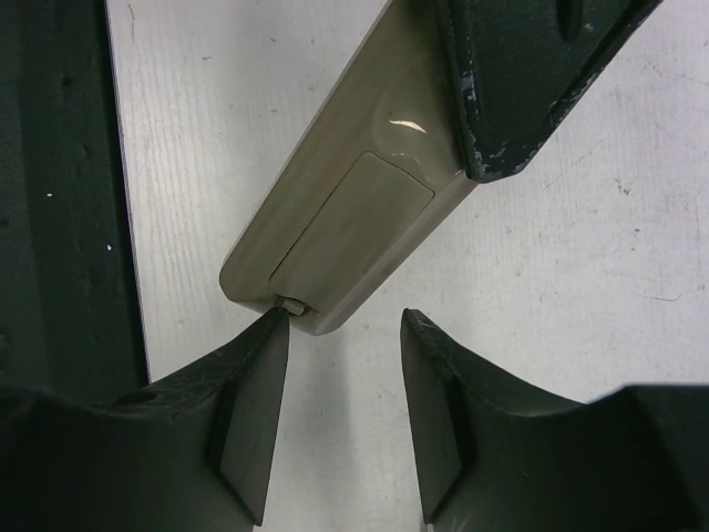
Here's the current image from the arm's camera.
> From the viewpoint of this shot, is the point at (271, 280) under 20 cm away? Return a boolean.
true
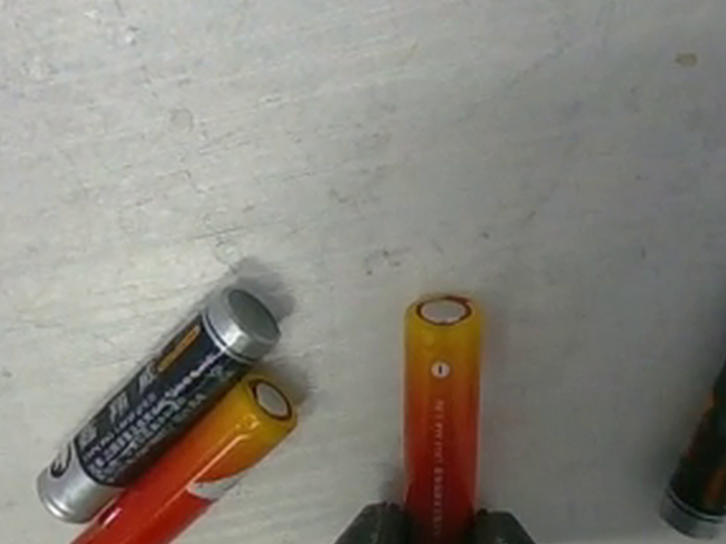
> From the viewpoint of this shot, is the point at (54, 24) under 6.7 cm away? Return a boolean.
false
